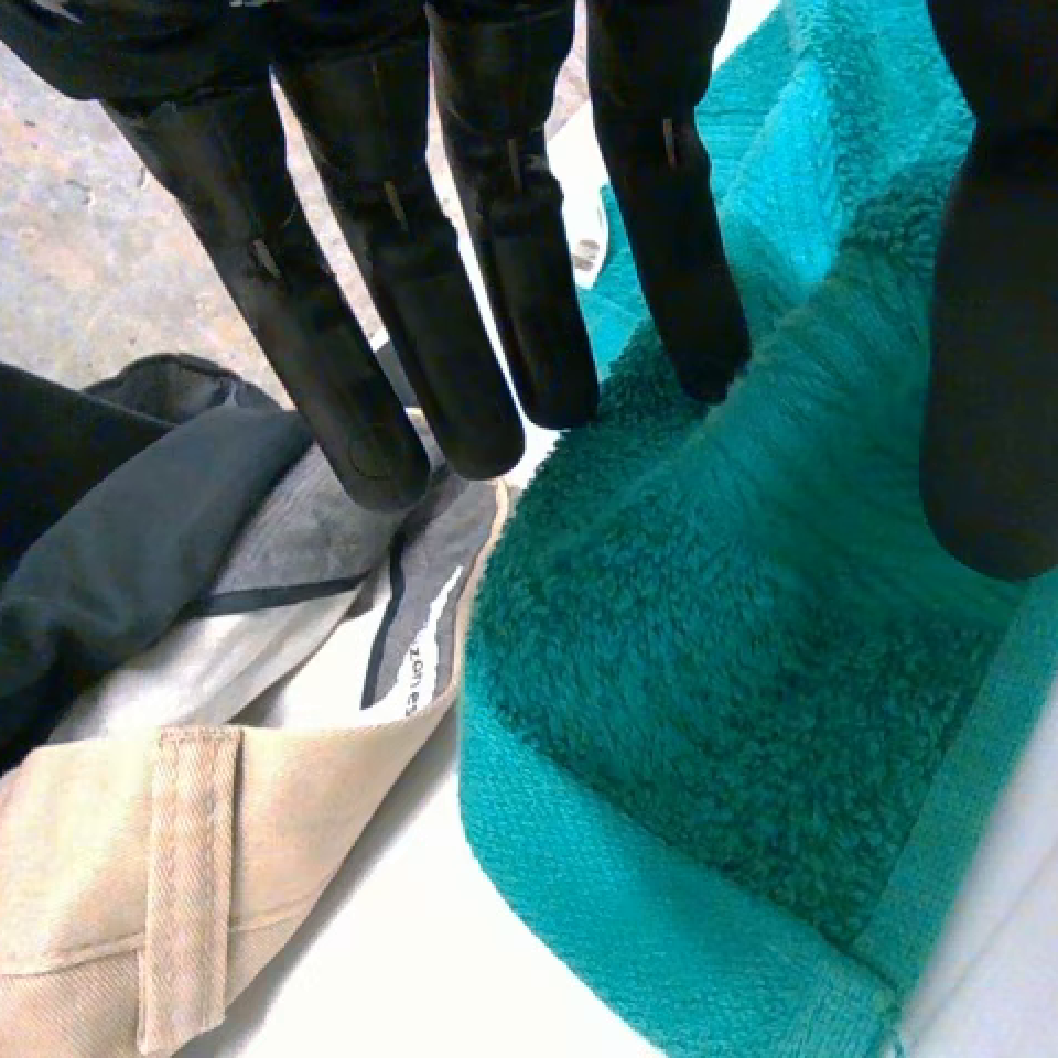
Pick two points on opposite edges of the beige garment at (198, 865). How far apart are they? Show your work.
True size ≈ 4.8 cm
Opposite edges: (169, 728), (228, 1004)
Size in pixels = sqrt((228 - 169)^2 + (1004 - 728)^2) = 282 px
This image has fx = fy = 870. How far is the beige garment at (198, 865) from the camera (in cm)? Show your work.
Depth = focal length * true size / size in pixels = 870 * 4.8 / 282 = 14.8 cm
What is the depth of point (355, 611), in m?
0.23
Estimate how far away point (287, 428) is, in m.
0.22
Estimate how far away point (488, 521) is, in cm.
21.4
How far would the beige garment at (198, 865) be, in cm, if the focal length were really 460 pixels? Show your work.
Depth = focal length * true size / size in pixels = 460 * 4.8 / 282 = 7.8 cm
